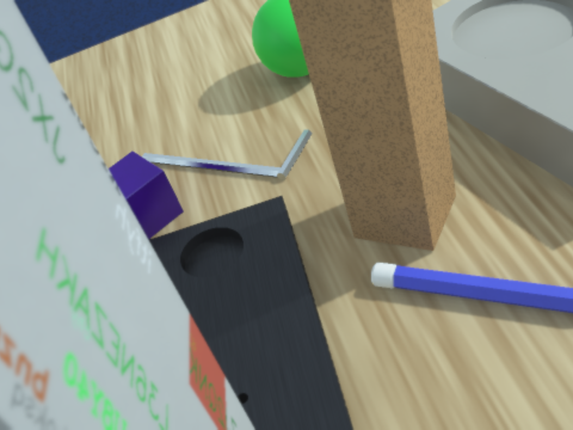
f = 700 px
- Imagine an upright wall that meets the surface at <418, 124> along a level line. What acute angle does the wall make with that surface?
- About 1 degree
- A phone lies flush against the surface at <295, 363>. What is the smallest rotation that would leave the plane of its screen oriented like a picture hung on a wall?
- About 90 degrees
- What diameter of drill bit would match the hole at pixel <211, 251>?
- About 3 centimeters
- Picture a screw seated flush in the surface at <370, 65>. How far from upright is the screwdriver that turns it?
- About 90 degrees
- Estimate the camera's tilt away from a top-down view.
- About 48 degrees
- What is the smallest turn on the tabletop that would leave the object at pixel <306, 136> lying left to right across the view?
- About 25 degrees
